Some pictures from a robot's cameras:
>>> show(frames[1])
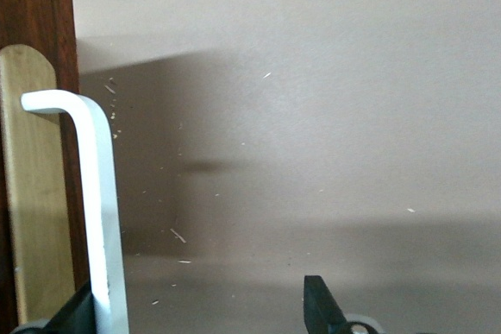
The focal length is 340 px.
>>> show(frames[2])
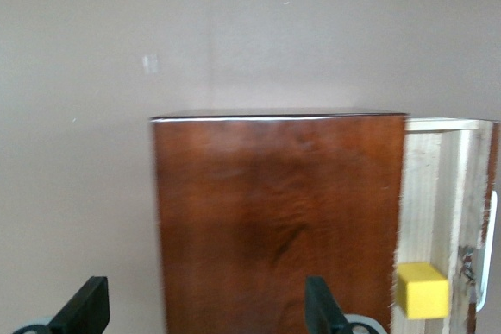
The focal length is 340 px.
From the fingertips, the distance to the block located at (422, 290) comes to 0.349 m.
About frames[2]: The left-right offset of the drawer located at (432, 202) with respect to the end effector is 0.281 m right.
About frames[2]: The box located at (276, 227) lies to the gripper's right.
